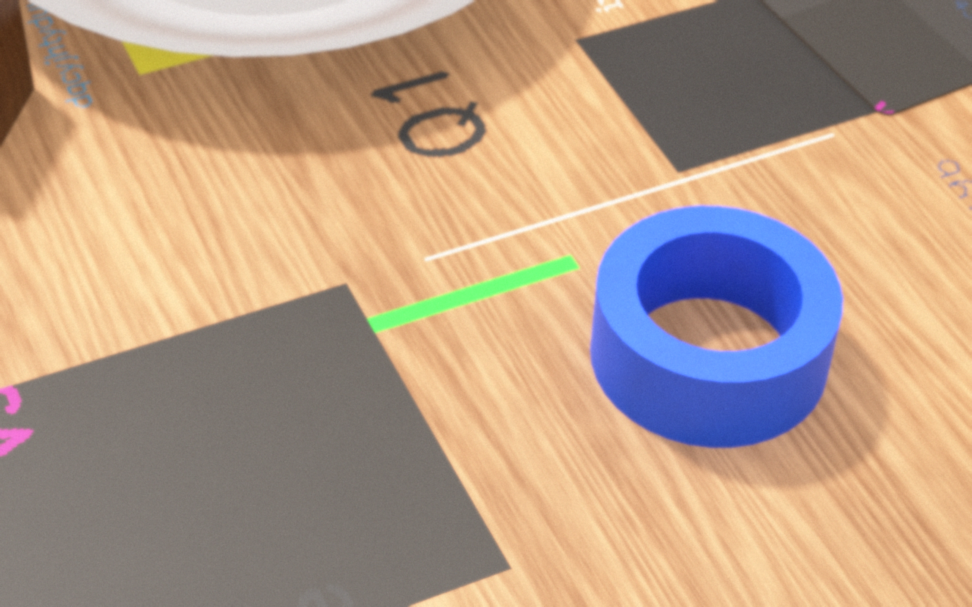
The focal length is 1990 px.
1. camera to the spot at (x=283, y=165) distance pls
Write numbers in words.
Four hundred thirty-one millimetres
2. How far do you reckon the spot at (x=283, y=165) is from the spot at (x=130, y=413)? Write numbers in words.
Seventy-five millimetres
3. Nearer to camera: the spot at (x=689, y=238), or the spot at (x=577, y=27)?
The spot at (x=689, y=238)
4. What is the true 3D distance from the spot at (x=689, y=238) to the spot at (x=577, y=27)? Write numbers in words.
Ninety-two millimetres
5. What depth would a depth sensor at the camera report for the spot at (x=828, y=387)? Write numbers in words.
Three hundred ninety millimetres
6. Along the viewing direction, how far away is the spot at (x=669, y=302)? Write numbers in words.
Four hundred five millimetres
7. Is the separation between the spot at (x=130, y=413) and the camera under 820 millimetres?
Yes
